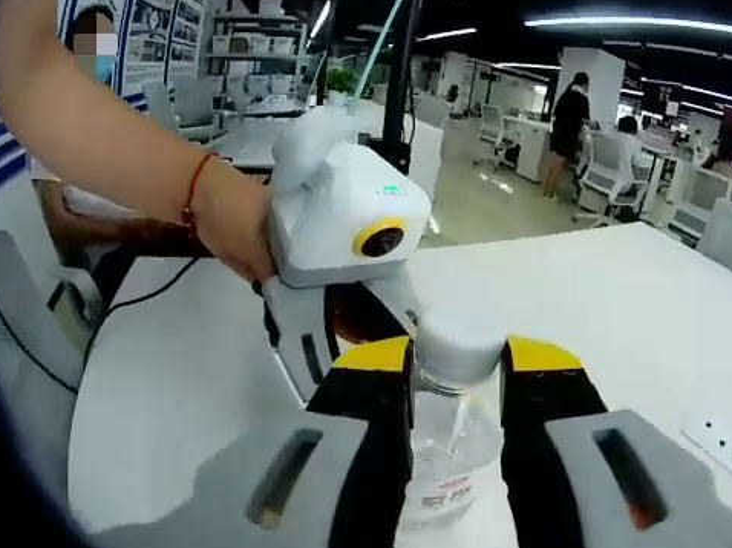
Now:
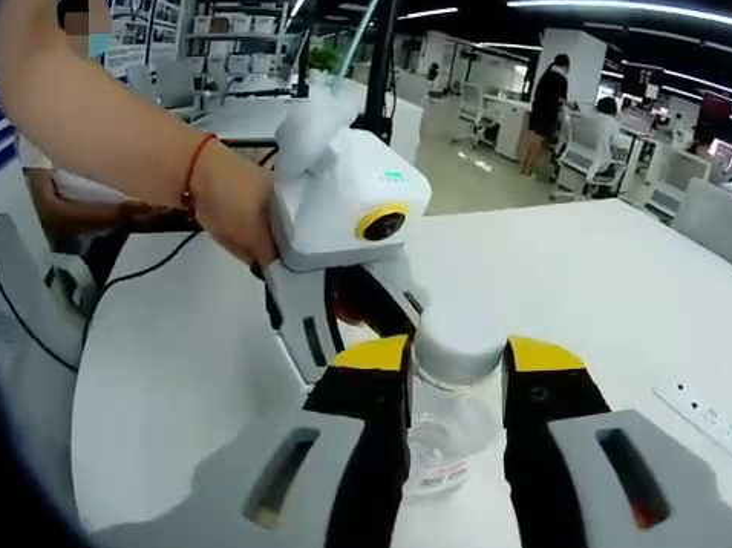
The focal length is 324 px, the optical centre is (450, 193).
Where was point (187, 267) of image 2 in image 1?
[193, 291]
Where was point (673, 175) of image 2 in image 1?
[697, 195]
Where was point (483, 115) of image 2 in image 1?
[503, 136]
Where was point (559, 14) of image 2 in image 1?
[578, 32]
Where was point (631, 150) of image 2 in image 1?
[653, 169]
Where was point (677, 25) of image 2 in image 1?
[694, 39]
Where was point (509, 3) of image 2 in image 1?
[527, 23]
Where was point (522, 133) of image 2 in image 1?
[544, 155]
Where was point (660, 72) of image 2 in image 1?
[680, 88]
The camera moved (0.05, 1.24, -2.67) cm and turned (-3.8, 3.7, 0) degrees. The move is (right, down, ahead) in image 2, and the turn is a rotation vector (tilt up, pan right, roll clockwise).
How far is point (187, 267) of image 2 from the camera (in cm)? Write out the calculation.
Same point in image 1: (193, 291)
Lens distortion: too large to triangulate
Estimated depth ≈ 29.8 cm
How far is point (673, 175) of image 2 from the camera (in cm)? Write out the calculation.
Same point in image 1: (697, 195)
Lens distortion: too large to triangulate
Estimated depth ≈ 209.8 cm
